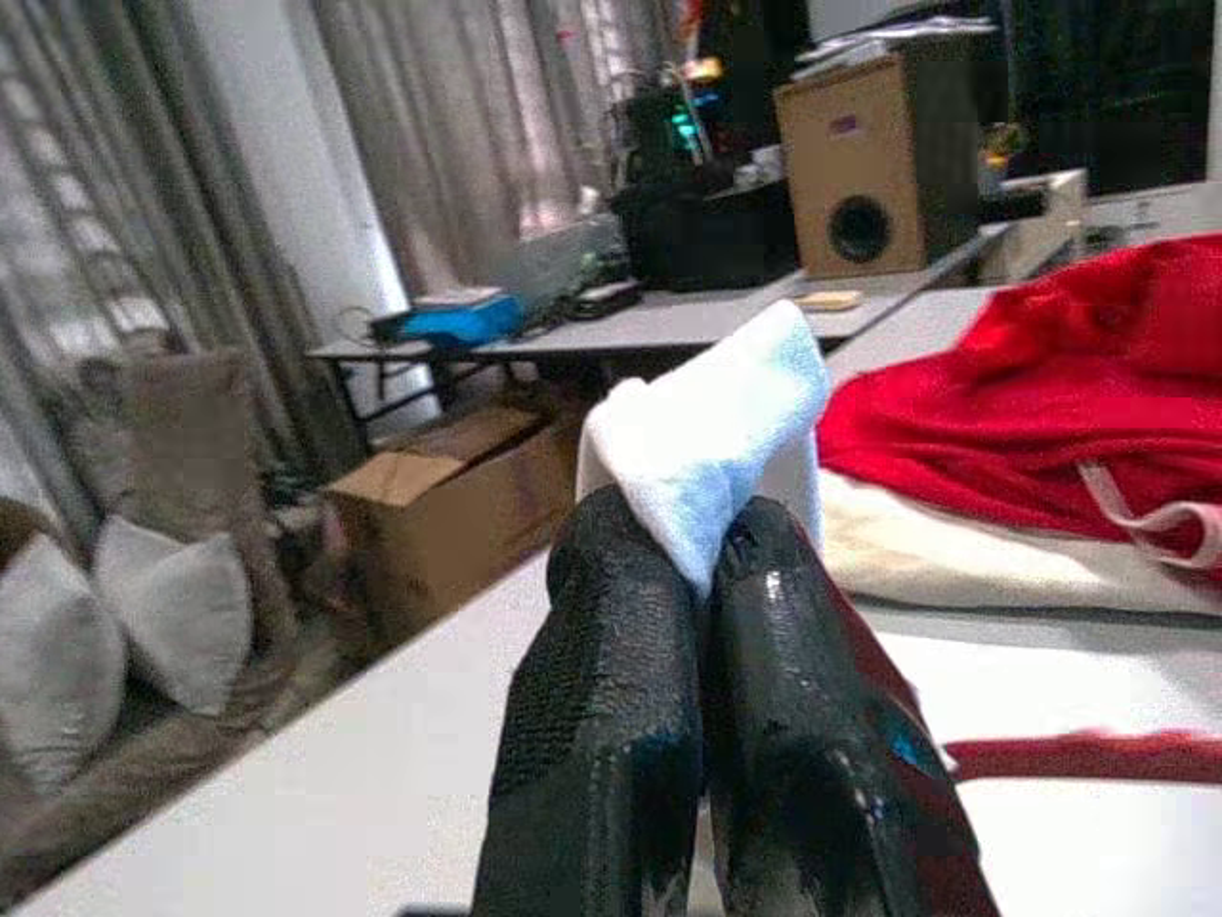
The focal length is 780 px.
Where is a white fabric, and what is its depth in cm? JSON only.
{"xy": [180, 597], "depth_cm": 101.9}
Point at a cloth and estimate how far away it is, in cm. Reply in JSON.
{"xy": [701, 438], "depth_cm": 8.1}
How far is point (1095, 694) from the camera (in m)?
0.357
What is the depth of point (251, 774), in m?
0.451
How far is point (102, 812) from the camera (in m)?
0.903
